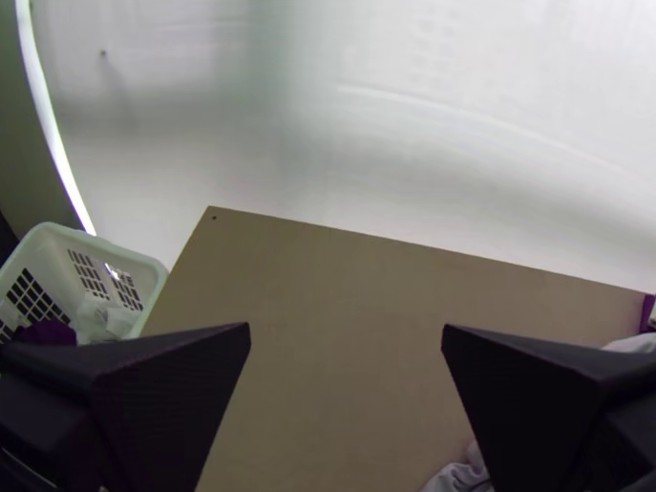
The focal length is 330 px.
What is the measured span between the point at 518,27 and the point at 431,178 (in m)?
0.274

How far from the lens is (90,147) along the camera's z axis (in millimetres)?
527

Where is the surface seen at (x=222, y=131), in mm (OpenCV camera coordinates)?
(-170, -182, 484)

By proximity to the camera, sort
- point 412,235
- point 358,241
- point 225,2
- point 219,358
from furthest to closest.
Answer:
1. point 412,235
2. point 358,241
3. point 225,2
4. point 219,358

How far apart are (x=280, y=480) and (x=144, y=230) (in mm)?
623

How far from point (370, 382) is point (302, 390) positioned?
3.21 inches

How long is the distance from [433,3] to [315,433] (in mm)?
522

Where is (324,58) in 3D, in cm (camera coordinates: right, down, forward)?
(-0.8, -24.6, 38.4)

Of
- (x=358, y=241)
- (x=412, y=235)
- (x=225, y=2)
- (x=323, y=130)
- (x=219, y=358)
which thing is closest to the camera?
(x=219, y=358)

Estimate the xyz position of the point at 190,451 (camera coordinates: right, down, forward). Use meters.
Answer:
(-0.036, 0.052, 0.067)

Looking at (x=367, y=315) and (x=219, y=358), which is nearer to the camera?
(x=219, y=358)

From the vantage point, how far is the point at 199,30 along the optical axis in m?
0.361

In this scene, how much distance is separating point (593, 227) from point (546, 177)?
0.614ft

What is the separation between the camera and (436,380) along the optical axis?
374mm

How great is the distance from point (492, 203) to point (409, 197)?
0.146m

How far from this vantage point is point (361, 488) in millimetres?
282

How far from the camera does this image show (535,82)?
346 mm

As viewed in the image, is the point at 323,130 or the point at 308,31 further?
the point at 323,130

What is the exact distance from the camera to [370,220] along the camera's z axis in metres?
0.576

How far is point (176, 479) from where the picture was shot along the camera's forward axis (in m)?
0.059

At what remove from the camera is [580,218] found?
489mm

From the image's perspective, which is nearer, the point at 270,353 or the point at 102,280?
the point at 270,353

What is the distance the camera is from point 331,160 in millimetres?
500
